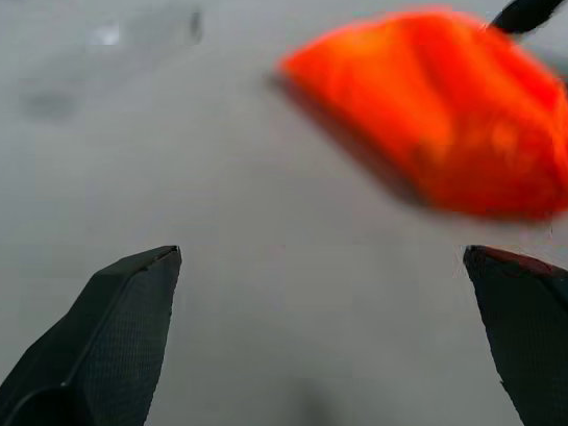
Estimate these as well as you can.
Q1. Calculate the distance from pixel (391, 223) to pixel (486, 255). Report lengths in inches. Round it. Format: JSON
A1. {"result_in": 3}

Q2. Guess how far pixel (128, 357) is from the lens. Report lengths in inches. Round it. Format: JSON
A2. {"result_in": 3}

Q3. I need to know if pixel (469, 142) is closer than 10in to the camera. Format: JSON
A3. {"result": true}

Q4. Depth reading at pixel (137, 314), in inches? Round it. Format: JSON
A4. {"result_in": 3}

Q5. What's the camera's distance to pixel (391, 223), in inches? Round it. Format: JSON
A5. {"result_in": 7}

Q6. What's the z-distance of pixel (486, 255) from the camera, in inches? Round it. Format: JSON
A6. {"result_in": 4}

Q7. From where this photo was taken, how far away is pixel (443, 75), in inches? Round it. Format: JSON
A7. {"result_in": 8}

